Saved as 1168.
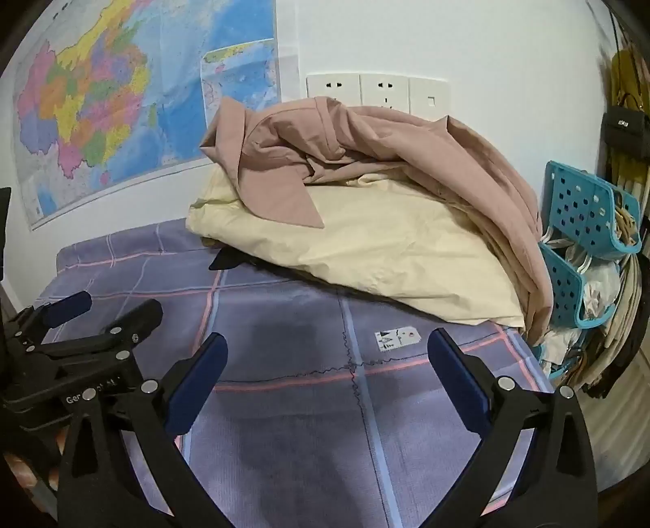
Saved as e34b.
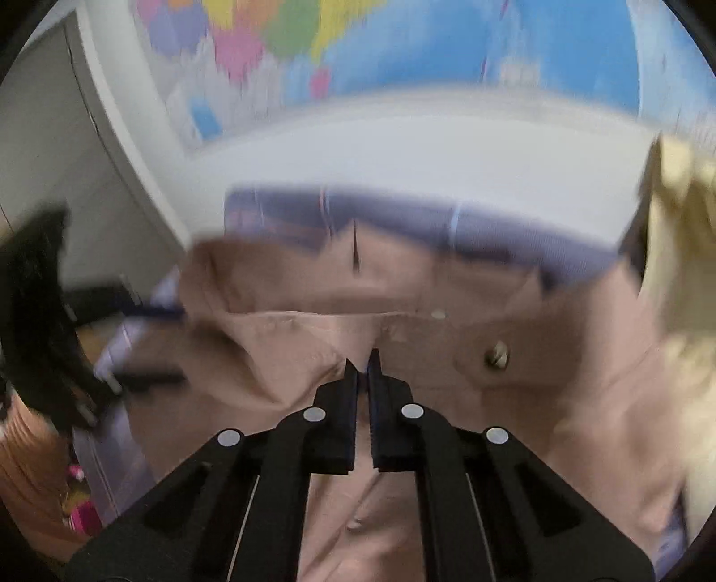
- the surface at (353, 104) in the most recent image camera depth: 216 millimetres
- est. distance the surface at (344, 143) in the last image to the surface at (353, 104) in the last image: 49 millimetres
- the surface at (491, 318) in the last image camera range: 183 millimetres
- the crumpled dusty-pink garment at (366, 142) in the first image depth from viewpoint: 265 millimetres
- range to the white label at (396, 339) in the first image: 272 millimetres
